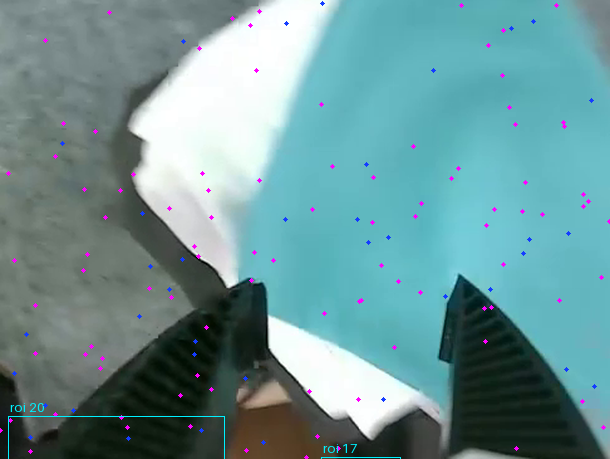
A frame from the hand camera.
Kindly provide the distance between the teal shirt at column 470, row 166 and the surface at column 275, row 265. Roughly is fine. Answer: Approximately 9 cm
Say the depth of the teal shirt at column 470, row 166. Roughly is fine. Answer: Approximately 23 cm
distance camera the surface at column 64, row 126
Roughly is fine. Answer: Approximately 22 cm
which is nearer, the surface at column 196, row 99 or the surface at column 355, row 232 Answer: The surface at column 196, row 99
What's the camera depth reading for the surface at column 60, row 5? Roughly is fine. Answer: Approximately 20 cm
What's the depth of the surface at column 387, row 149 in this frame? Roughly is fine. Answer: Approximately 22 cm
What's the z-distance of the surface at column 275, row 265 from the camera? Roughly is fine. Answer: Approximately 22 cm
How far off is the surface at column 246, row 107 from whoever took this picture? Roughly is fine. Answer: Approximately 20 cm
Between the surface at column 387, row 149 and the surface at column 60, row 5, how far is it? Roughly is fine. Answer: Approximately 13 cm
